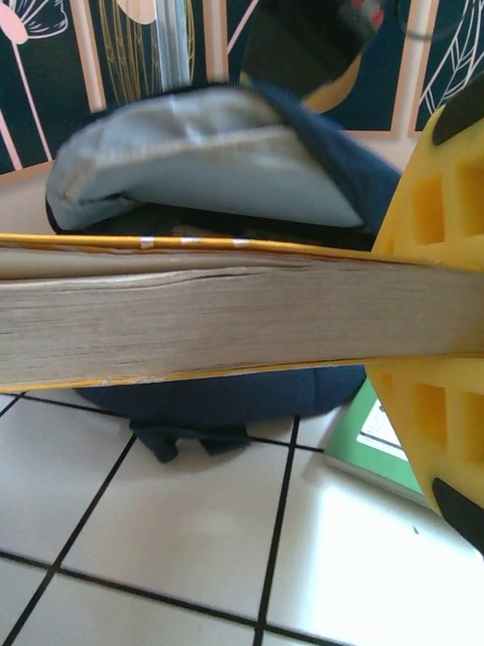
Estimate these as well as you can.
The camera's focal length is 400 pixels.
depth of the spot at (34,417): 10.7 in
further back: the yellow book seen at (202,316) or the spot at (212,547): the spot at (212,547)
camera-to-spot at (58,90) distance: 19.2 in
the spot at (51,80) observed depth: 18.7 in
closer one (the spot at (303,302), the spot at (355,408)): the spot at (303,302)
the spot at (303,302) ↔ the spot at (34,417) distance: 10.7 in
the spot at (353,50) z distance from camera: 8.9 in
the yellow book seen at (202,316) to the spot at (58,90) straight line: 22.4 in
